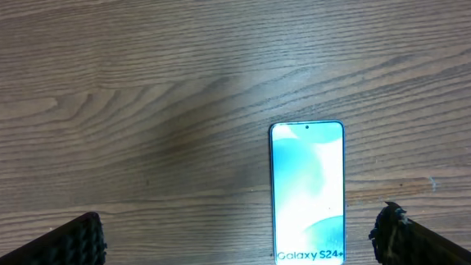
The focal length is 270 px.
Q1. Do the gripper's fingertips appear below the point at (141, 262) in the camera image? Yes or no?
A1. no

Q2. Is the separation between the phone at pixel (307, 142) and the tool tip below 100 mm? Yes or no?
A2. no

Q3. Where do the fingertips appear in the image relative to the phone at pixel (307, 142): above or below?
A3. below

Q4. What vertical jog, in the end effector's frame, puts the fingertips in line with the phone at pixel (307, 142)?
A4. down 56 mm

